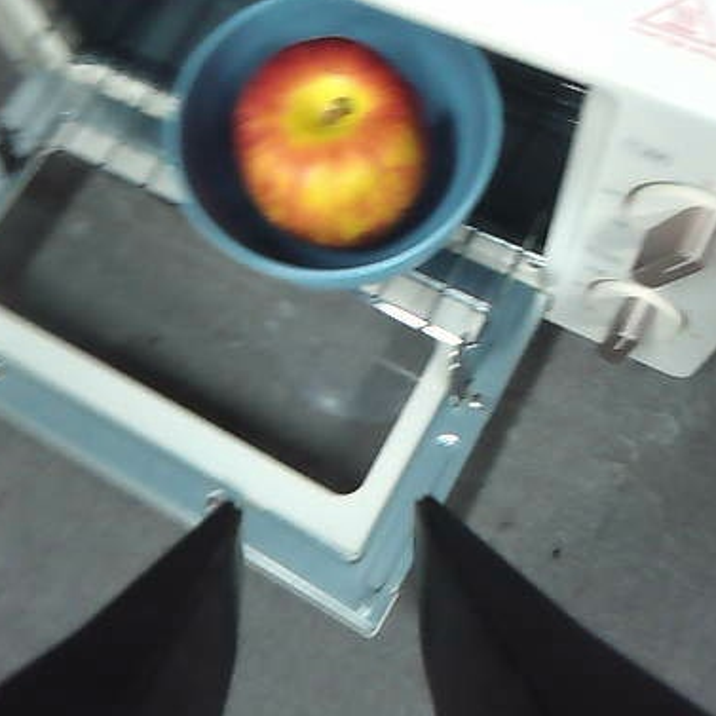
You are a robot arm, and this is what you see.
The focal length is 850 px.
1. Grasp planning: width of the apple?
6.8 centimetres
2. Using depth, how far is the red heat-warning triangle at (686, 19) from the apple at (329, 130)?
12.2 centimetres
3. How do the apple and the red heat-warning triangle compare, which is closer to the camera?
the red heat-warning triangle
